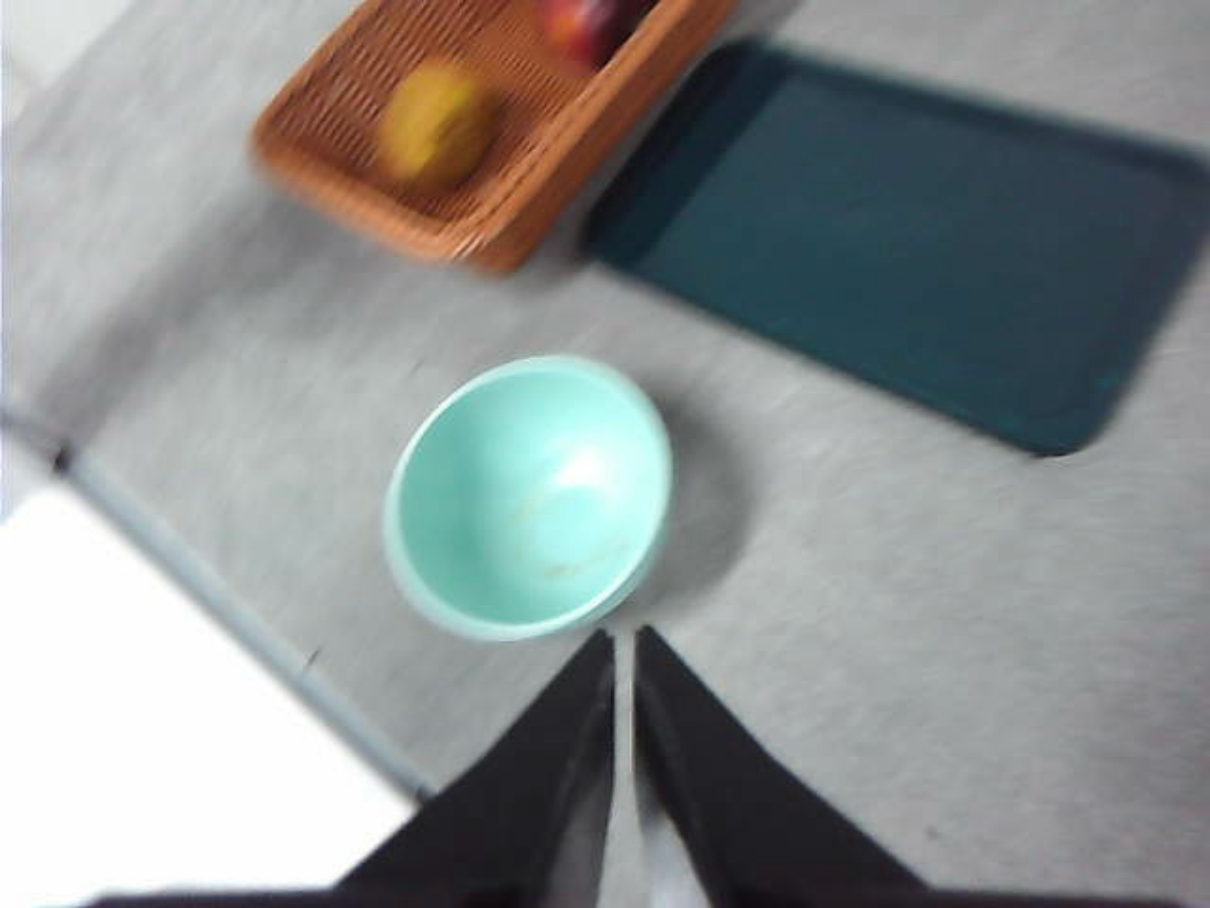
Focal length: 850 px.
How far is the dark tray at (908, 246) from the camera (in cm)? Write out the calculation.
Physical size ≈ 26.9 cm
Edges: (667, 109), (1161, 324)
Apparent size = sqrt((1161 - 667)^2 + (324 - 109)^2) = 539 px
Distance = focal length * physical size / apparent size = 850 * 26.9 / 539 = 42.4 cm
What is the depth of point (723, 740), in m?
0.088
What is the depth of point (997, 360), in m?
0.363
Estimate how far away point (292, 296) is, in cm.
50.2
